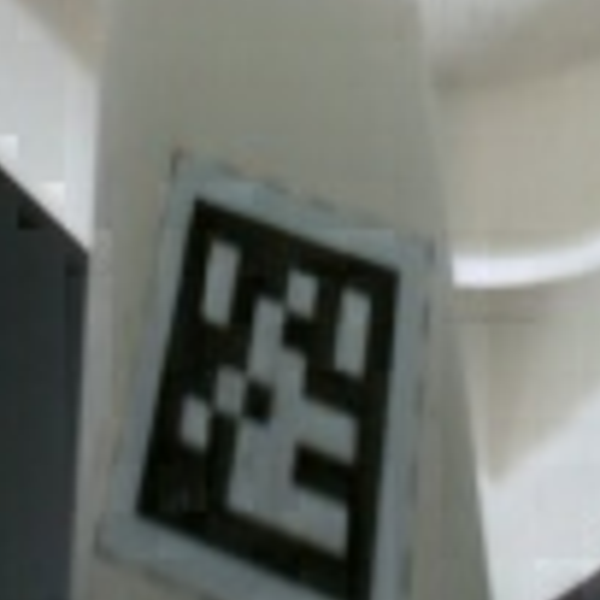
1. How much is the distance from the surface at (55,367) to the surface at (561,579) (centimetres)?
11.2
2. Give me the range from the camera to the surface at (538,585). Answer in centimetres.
16.3
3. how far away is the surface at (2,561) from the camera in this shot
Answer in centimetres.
25.2
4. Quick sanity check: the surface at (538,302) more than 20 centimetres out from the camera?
no
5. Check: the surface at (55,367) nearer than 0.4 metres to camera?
yes
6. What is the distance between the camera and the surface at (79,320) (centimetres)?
20.1
